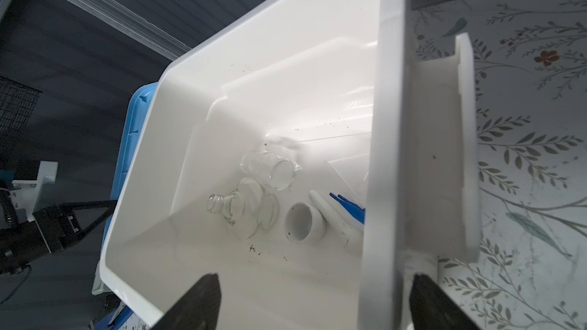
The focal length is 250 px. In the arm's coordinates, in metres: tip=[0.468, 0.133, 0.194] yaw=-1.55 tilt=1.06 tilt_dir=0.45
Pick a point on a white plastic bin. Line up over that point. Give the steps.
White plastic bin: pixel (385, 121)
Going straight down, the gripper lands at: (432, 280)
Error right in the image ~ 0.034 m (measured in the arm's xy plane; from this camera angle, the point appears left of the landing spot)
Error up in the image ~ 0.058 m
Image right, in the arm's axes = (cos(yaw), sin(yaw)) = (cos(-1.55), sin(-1.55)) = (0.021, -1.000)
Image up, in the arm's axes = (-sin(yaw), cos(yaw)) = (1.000, 0.021)
Move = error right * image right + error up * image up = 0.034 * (0.021, -1.000) + 0.058 * (1.000, 0.021) = (0.059, -0.033) m
New position = tip + move = (0.468, 0.133) + (0.059, -0.033) = (0.527, 0.100) m
Length of the move = sqrt(0.059**2 + (-0.033)**2) = 0.068 m
Already lined up (within 0.02 m)? 0.068 >= 0.02, so no
